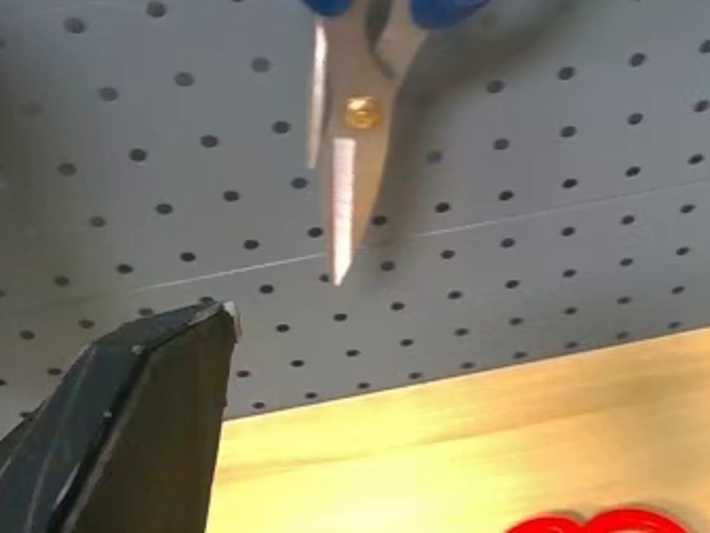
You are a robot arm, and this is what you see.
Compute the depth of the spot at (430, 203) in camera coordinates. 335 millimeters
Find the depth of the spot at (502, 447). 345 millimeters
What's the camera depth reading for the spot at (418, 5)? 209 millimeters
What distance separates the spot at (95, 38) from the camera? 272 millimeters
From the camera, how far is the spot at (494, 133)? 308 millimeters
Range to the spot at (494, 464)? 342 millimeters
